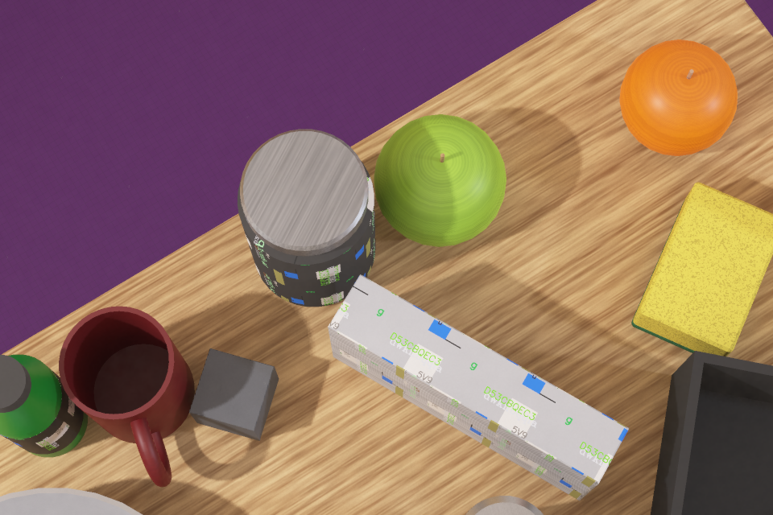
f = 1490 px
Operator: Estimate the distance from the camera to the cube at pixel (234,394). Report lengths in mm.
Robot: 899 millimetres
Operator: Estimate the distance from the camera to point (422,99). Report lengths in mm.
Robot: 2007 millimetres
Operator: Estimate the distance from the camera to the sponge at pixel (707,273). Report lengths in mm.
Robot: 922 millimetres
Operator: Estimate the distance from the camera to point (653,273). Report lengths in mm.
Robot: 947 millimetres
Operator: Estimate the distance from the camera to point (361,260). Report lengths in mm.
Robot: 902 millimetres
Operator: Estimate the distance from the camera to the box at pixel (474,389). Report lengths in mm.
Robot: 852 millimetres
